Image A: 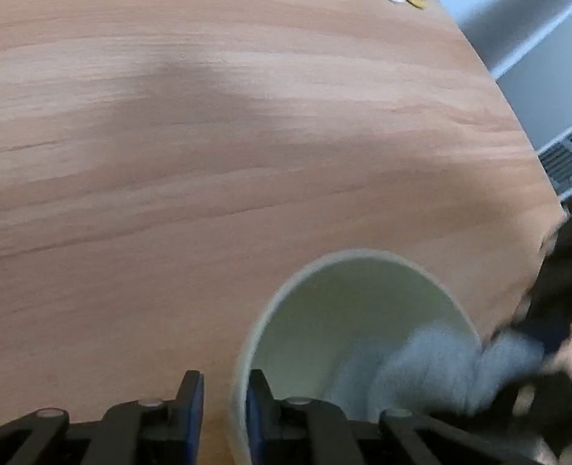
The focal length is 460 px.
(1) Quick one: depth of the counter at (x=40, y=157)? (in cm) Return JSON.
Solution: {"estimate_cm": 19.9}
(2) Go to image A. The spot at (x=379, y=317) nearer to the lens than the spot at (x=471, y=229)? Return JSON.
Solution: {"estimate": true}
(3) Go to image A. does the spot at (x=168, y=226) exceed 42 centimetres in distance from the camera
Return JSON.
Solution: {"estimate": false}
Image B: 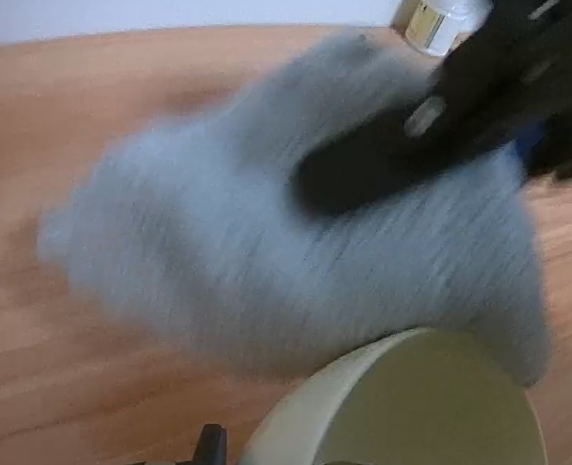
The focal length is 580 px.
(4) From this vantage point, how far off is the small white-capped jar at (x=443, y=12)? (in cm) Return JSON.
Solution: {"estimate_cm": 44.4}
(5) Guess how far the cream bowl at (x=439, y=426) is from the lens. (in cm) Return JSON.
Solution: {"estimate_cm": 16.2}
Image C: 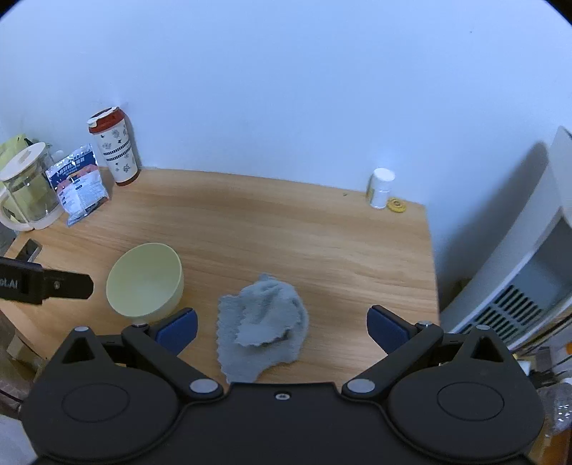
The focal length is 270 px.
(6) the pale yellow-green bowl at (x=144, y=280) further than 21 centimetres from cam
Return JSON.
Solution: {"estimate": true}
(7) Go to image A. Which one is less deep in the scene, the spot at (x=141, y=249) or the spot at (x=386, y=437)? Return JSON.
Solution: {"estimate": "spot at (x=386, y=437)"}
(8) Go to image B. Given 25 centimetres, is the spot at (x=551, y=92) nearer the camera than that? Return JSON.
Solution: {"estimate": true}
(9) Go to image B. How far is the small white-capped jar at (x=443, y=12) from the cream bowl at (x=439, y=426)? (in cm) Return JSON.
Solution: {"estimate_cm": 38.1}
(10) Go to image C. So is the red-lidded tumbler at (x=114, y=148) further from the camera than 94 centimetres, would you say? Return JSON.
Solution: {"estimate": false}
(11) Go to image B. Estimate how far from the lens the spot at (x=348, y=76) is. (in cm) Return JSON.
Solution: {"estimate_cm": 15.8}
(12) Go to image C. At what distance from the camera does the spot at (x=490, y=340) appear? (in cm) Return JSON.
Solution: {"estimate_cm": 6.9}
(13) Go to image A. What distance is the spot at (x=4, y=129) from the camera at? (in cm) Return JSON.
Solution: {"estimate_cm": 19.5}
